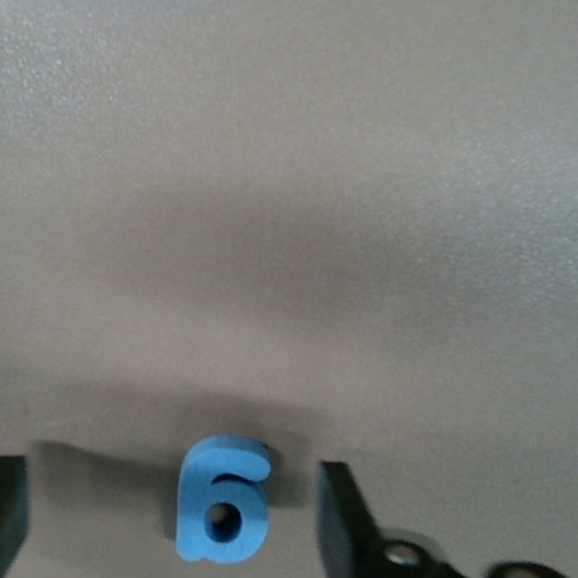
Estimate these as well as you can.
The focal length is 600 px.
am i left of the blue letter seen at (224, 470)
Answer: yep
